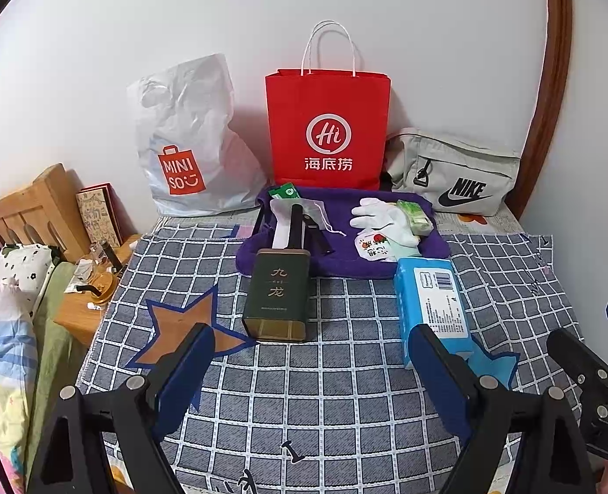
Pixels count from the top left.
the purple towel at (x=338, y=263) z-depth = 412 millimetres
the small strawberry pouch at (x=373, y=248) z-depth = 447 millimetres
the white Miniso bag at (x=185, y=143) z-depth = 406 millimetres
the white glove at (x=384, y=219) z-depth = 459 millimetres
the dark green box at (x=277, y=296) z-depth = 333 millimetres
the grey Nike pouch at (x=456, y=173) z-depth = 496 millimetres
